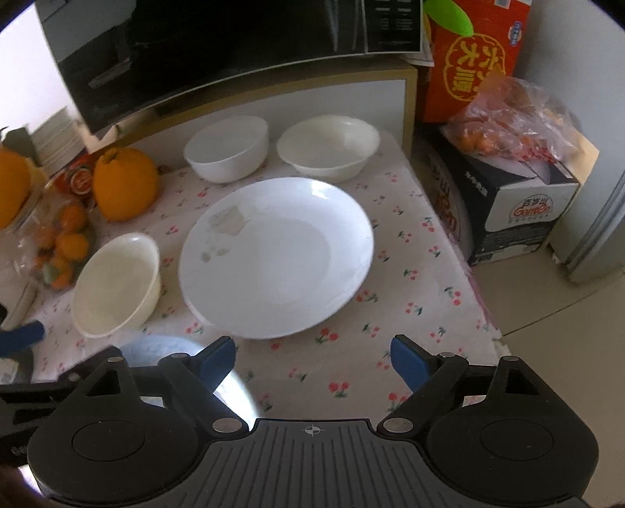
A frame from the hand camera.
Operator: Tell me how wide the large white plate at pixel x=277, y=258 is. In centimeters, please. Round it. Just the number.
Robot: 18
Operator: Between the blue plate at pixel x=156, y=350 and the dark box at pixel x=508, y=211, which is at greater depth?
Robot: dark box
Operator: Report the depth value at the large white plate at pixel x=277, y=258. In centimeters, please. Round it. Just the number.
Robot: 28
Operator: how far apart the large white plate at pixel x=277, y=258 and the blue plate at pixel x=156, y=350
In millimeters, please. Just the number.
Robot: 142
